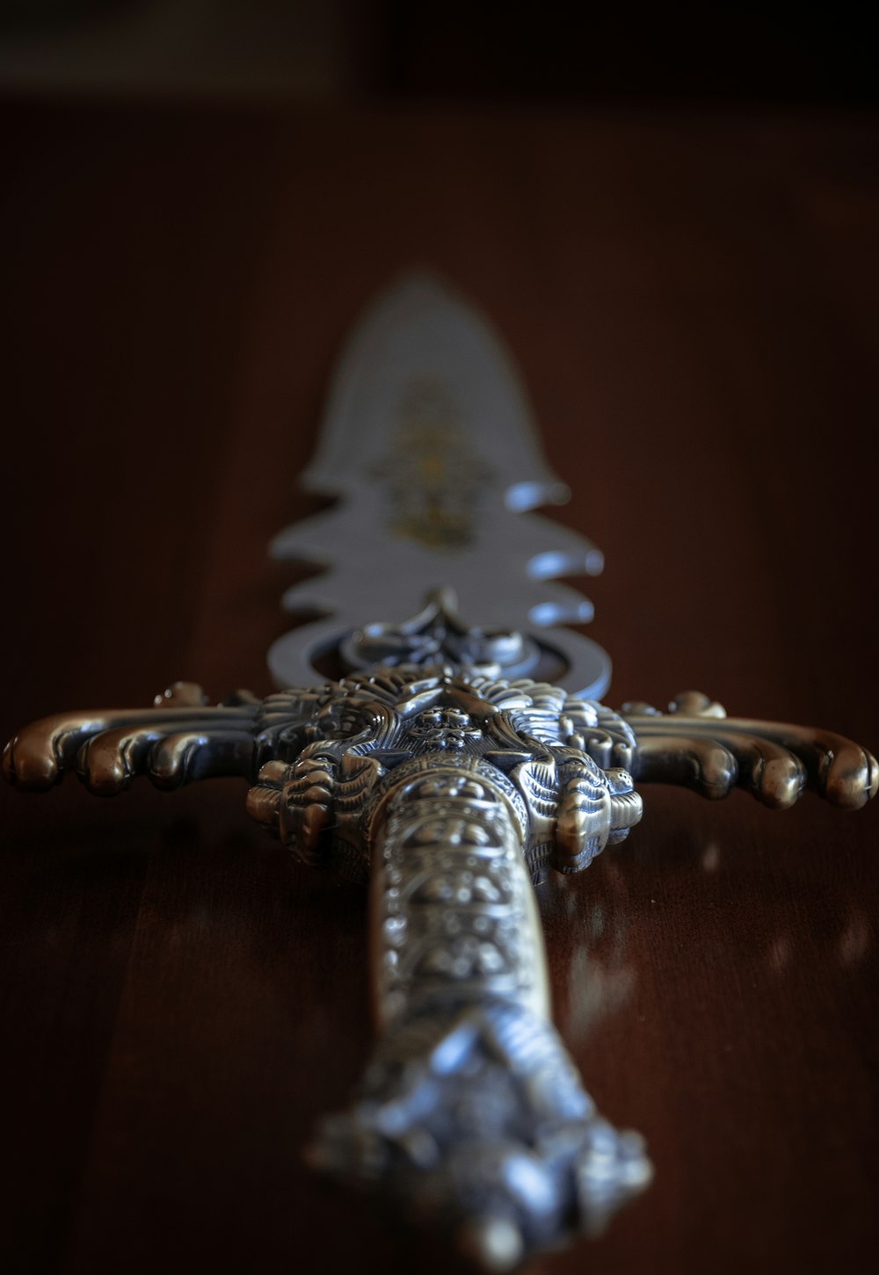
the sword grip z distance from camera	301 millimeters
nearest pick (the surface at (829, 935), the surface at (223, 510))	The surface at (829, 935)
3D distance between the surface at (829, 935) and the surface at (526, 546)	150 millimeters
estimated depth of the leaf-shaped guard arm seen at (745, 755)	375 millimeters
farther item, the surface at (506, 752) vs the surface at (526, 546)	The surface at (526, 546)
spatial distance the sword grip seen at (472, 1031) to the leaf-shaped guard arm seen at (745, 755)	98 millimeters
